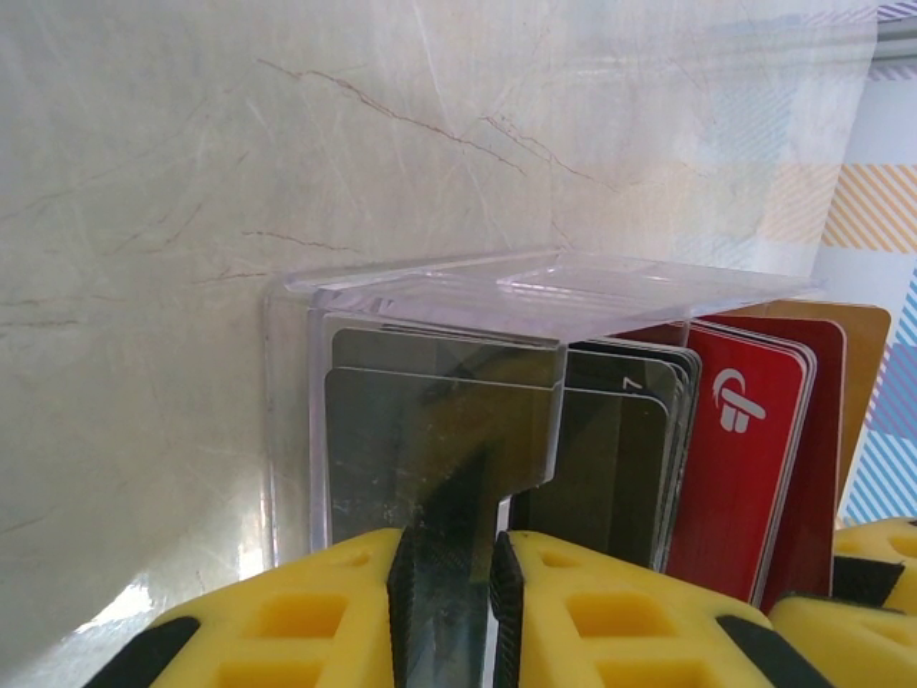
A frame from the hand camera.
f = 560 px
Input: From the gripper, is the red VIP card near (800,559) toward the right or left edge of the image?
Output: right
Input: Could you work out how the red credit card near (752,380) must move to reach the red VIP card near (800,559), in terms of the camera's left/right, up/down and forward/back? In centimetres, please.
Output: 1.2 right; 3.4 down; 0.6 forward
